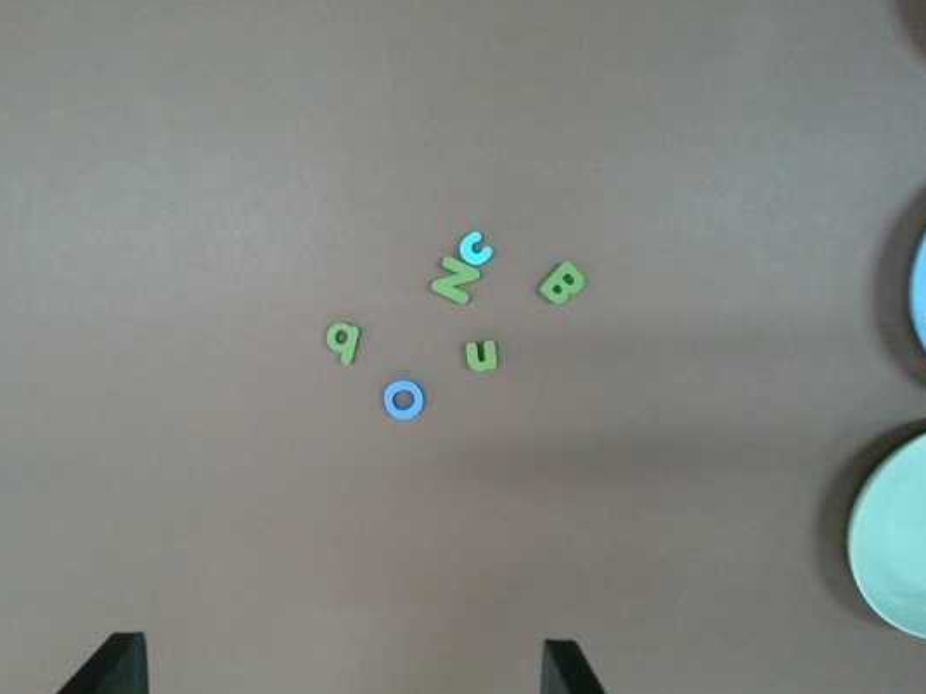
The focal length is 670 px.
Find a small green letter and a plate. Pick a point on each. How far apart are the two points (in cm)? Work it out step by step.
Small green letter: at (565, 281), depth ≈ 54.2 cm
Plate: at (892, 532), depth ≈ 57.7 cm
Offset in the image plane ≈ 36.2 cm
Depth offset = 57.7 − 54.2 = 3.5 cm
Distance = √(offset in the image plane² + depth offset²) = √(36.2² + 3.5²) = 36.4 cm
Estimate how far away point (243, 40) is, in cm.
51.1
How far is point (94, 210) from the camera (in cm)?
54.0
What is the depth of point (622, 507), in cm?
58.3
